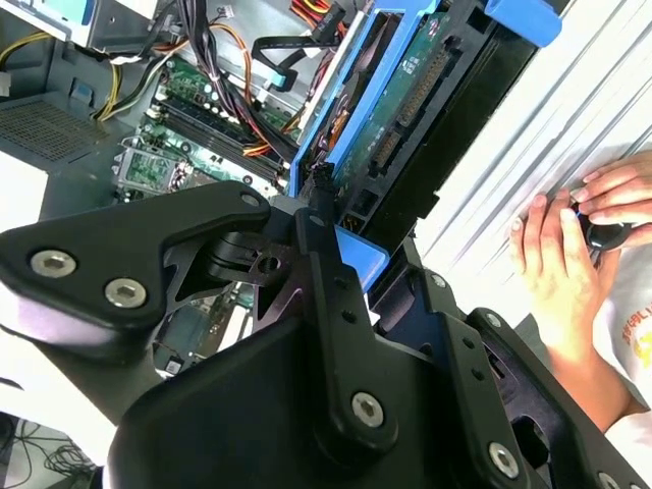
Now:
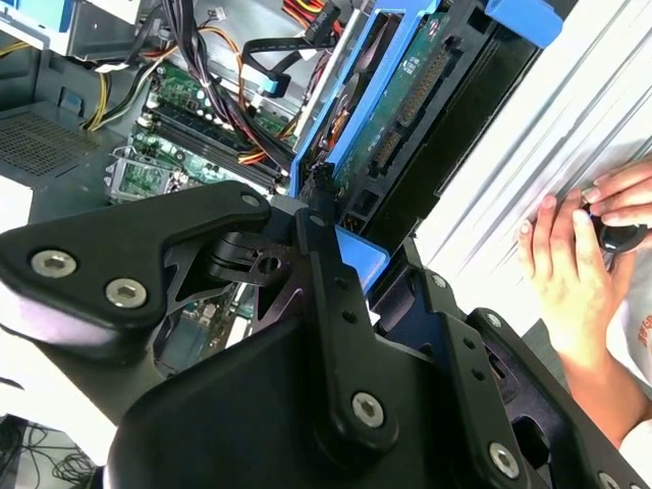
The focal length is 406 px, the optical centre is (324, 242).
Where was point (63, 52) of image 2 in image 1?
[84, 44]
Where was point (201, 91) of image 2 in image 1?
[208, 85]
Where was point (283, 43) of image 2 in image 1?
[290, 41]
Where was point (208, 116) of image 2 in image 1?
[214, 109]
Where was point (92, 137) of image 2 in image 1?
[102, 126]
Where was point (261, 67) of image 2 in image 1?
[269, 62]
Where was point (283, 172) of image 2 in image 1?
[286, 165]
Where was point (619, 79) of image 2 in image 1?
[608, 85]
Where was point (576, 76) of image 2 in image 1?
[567, 81]
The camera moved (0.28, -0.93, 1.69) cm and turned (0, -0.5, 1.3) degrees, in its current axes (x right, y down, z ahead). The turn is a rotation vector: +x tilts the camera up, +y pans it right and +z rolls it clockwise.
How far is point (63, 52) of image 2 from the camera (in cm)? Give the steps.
Same point in image 1: (84, 44)
Lens distortion: small
Without the rotation = (84, 44) rotated by (0, 0.5, -1.3) degrees = (84, 50)
Disparity in x = 84 - 63 = 21 px
Pixels from centre = 84 - 324 = -240 px
Depth = (focal length * move right - pixels from centre * move ahead) / disparity = (406 * 0.28 - (-240) * 1.69) / 21 = (113.68 - (-405.6)) / 21 = 519.28 / 21 = 24.7 cm
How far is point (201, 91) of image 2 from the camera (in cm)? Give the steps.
Same point in image 1: (208, 85)
Lens distortion: small
Without the rotation = (208, 85) rotated by (0, 0.5, -1.3) degrees = (208, 88)
Disparity in x = 208 - 201 = 7 px, too small to triangulate
Estimated depth: about 38.5 cm
